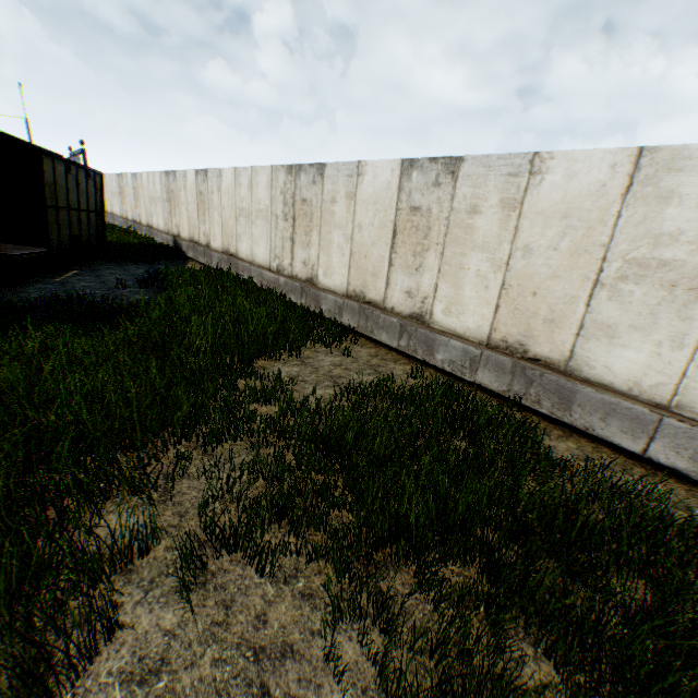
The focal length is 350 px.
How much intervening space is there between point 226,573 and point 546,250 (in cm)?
547

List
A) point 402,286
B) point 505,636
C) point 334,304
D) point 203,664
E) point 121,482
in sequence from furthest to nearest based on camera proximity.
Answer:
point 334,304
point 402,286
point 121,482
point 505,636
point 203,664

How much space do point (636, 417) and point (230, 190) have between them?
41.3 feet

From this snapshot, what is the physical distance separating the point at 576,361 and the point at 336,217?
5.83 meters

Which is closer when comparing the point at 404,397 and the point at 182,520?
the point at 182,520

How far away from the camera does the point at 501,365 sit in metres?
5.79

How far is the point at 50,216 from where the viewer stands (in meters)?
11.6

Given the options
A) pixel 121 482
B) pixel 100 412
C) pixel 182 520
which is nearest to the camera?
pixel 182 520

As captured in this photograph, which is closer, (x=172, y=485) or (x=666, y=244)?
(x=172, y=485)

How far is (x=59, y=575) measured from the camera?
92.3 inches

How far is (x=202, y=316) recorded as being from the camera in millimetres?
7352

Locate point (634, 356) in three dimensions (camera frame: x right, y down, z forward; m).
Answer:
(3.65, 0.09, 4.47)

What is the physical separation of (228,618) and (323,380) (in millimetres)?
3900

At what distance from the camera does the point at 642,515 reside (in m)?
3.44

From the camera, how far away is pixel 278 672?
7.24 feet

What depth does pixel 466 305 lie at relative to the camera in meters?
6.12

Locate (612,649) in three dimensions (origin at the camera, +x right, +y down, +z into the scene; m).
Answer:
(1.75, 1.99, 2.32)

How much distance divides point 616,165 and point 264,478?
18.2ft

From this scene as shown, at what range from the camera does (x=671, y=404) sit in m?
4.28

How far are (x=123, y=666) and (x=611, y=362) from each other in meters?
5.79

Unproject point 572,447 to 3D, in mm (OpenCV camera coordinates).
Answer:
(3128, 1384, 4895)

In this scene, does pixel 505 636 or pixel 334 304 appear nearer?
pixel 505 636

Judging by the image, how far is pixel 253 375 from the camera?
5988 mm
